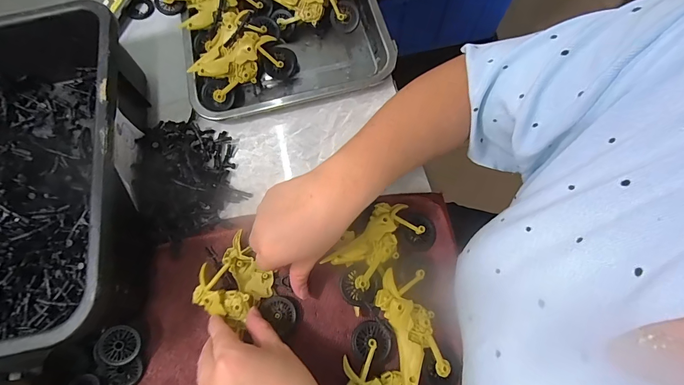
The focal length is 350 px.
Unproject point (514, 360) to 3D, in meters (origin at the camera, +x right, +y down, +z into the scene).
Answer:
(0.120, 0.117, 0.242)

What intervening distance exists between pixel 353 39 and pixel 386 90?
93 millimetres

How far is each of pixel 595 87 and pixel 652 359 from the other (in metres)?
0.170

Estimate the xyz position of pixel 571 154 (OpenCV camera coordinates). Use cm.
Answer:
(17.2, -2.9, 25.9)

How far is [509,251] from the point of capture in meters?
0.272

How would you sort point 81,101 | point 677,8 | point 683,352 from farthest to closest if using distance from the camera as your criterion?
point 81,101 > point 677,8 > point 683,352

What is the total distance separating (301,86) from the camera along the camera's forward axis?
0.451 m

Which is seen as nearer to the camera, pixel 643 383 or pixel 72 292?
pixel 643 383

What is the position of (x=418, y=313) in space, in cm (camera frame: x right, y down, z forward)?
(7.1, 11.2, 32.1)

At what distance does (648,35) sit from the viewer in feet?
0.692

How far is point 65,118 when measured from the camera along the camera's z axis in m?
0.445

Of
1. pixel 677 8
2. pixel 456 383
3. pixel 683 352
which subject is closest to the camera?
pixel 683 352

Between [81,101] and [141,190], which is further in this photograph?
[81,101]

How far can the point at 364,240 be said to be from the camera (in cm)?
33.8

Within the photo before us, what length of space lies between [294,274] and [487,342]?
6.79 inches

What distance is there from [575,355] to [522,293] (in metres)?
0.053

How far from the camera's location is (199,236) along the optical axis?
1.250ft

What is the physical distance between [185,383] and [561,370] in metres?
0.321

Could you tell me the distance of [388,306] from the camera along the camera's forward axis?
1.024 ft

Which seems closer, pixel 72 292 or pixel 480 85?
pixel 480 85

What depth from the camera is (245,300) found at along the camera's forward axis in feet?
1.067

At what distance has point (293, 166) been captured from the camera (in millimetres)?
414

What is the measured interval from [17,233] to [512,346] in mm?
481
